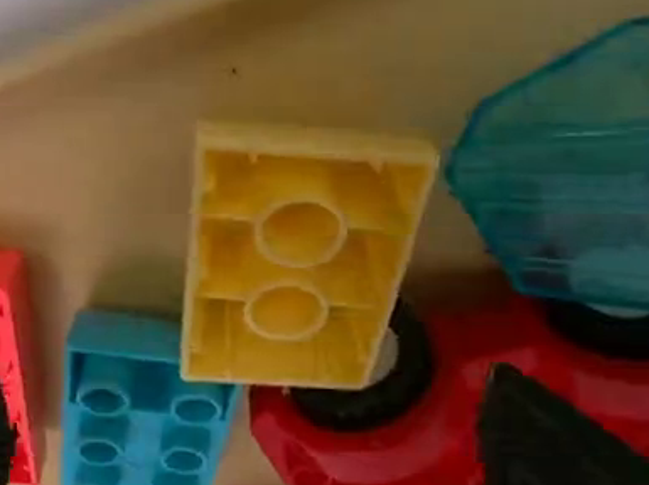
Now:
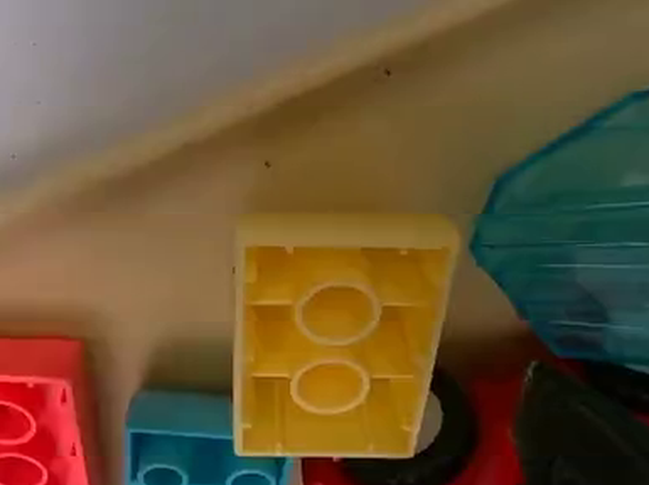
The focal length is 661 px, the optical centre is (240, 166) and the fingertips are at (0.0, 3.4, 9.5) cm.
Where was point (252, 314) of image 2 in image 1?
[208, 228]
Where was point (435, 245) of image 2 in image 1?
[412, 161]
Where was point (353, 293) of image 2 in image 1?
[318, 212]
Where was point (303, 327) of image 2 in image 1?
[262, 246]
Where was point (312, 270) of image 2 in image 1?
[276, 184]
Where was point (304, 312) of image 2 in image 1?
[264, 230]
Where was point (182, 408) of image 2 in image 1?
[128, 330]
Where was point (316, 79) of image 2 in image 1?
out of view
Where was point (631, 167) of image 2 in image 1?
[622, 98]
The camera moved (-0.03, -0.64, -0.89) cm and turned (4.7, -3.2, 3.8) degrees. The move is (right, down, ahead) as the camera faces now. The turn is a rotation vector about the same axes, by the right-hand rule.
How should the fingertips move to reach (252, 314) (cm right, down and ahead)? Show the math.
Match in image 1: (208, 228)
Lens distortion: small
With the camera's turn undone = (208, 228) rotated by (-4.7, 3.2, -3.8) degrees = (251, 284)
Parallax in y = 284 - 314 = -30 px
Pixels from centre = 284 - 166 = 118 px
Depth = (focal length × move down - pixels from centre × move ahead) / parallax = (661 × (-0.64) - 118 × (-0.89)) / (-30) = (-423.04 - (-105.02)) / (-30) = -318.02 / (-30) = 10.6 cm
Right of the camera = (x - centre x) × depth / focal length = (252 - 240) × 10.6 / 661 = 0.2 cm
Down from the camera = (y - centre y) × depth / focal length = (314 - 166) × 10.6 / 661 = 2.4 cm
Offset = (right, down, depth) - fingertips = (0.2, 2.4, 10.6) - (0.0, 3.4, 9.5) = (0.2, -1.0, 1.1) cm
Between the fingers? maybe
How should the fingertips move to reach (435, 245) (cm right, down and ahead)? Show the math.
Match in image 1: (412, 161)
Lens distortion: small
With the camera's turn undone = (412, 161) rotated by (-4.7, 3.2, -3.8) degrees = (454, 203)
Parallax in y = 203 - 245 = -42 px
Pixels from centre = 203 - 166 = 37 px
Depth = (focal length × move down - pixels from centre × move ahead) / parallax = (661 × (-0.64) - 37 × (-0.89)) / (-42) = (-423.04 - (-32.93)) / (-42) = -390.11 / (-42) = 9.3 cm
Right of the camera = (x - centre x) × depth / focal length = (435 - 240) × 9.3 / 661 = 2.7 cm
Down from the camera = (y - centre y) × depth / focal length = (245 - 166) × 9.3 / 661 = 1.1 cm
Offset = (right, down, depth) - fingertips = (2.7, 1.1, 9.3) - (0.0, 3.4, 9.5) = (2.7, -2.3, -0.2) cm
Between the fingers? no
